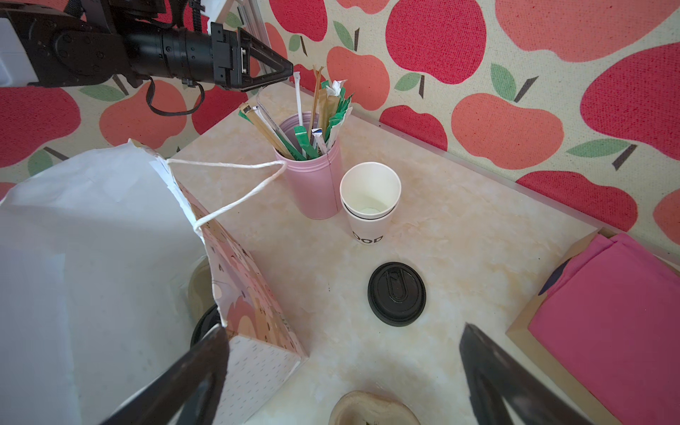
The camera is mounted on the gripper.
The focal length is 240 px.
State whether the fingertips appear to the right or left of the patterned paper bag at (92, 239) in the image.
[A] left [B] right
[B] right
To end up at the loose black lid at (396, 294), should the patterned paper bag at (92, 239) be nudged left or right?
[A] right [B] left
[A] right
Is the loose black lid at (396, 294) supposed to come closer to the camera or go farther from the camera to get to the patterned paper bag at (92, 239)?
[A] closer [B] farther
[A] closer
